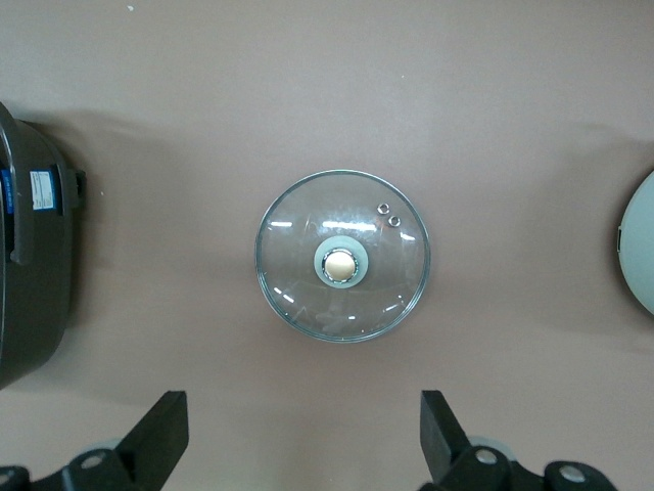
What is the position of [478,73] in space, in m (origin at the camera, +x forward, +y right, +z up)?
(0.495, 0.187, 0.222)

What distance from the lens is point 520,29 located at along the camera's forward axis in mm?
483

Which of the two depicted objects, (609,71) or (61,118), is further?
(61,118)

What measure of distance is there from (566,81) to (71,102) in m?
0.649

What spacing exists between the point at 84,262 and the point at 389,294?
1.463 ft

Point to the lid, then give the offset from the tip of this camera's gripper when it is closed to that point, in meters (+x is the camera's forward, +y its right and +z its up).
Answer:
(343, 256), offset (0.374, 0.029, 0.054)

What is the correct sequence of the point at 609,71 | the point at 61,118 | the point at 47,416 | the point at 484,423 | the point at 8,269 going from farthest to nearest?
the point at 47,416 > the point at 484,423 > the point at 61,118 > the point at 609,71 > the point at 8,269

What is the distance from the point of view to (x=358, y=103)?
1.675ft

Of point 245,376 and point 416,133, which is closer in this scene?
point 416,133

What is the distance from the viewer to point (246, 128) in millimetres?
525

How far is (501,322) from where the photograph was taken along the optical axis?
0.554 m

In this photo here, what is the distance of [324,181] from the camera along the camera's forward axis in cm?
53.2

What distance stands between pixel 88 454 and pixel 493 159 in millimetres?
522

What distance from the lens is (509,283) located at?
0.543 m

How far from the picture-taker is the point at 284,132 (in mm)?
523

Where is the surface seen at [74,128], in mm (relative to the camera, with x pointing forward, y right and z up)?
(539, -352, 167)

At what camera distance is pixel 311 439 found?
0.605 m

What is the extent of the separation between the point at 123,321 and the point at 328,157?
1.278ft
